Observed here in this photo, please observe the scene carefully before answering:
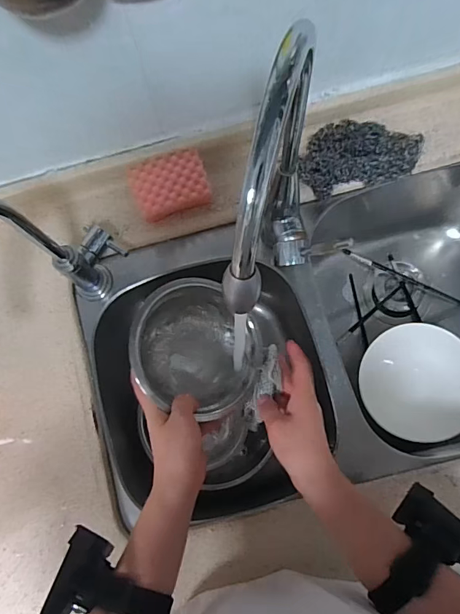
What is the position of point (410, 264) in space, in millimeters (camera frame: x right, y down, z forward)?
(315, -68, 762)

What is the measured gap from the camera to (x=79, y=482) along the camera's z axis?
1.658 ft

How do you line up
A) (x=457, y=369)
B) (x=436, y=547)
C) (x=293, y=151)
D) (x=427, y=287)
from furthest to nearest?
(x=427, y=287), (x=457, y=369), (x=293, y=151), (x=436, y=547)

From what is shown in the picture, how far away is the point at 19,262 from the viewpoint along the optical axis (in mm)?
601

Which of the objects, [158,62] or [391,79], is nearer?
[158,62]

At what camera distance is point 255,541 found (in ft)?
1.553

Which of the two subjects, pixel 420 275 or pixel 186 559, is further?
pixel 420 275

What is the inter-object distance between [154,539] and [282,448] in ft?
0.465

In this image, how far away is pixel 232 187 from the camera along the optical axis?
2.035 ft

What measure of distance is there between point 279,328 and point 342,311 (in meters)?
0.113

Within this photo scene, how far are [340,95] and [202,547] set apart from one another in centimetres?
61.1

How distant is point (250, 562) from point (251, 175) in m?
0.431

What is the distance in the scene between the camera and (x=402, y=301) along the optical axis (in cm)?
75.3

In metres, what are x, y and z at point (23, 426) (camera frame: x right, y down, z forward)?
(-0.268, 0.158, 0.531)

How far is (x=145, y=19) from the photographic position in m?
0.459

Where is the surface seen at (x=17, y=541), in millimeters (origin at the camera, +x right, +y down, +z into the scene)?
(-263, 290, 486)

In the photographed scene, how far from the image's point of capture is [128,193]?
0.612 metres

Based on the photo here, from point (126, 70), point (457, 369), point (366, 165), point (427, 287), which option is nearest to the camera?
point (126, 70)

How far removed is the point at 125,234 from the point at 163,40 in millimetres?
229

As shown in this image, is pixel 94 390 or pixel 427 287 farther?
pixel 427 287

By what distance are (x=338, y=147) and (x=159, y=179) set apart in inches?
9.48

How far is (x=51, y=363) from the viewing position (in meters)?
0.557

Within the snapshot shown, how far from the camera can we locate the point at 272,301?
0.726 metres
